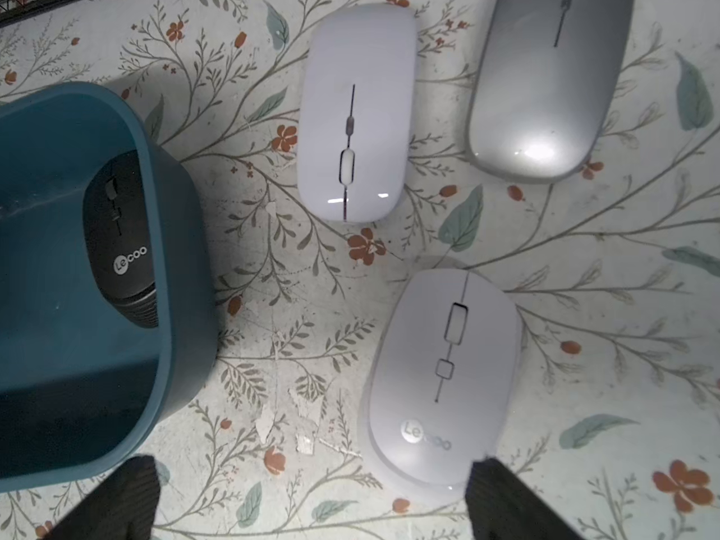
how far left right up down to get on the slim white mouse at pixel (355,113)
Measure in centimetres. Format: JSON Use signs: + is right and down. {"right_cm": 1.7, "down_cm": -6.6}
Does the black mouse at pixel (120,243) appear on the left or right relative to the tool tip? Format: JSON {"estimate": "left"}
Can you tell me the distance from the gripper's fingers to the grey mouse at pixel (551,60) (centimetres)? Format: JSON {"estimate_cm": 18.5}
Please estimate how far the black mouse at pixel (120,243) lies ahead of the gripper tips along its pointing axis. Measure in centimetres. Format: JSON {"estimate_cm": 12.1}
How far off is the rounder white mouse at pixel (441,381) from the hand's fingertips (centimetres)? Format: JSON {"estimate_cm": 8.3}
